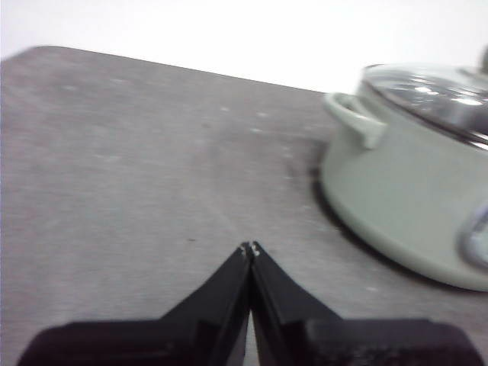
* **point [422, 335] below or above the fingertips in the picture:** Below
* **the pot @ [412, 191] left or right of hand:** Right
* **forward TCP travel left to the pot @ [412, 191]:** 14.7 cm
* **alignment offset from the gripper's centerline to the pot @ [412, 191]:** Right: 13.2 cm, down: 3.3 cm
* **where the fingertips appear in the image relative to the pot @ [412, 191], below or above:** Below
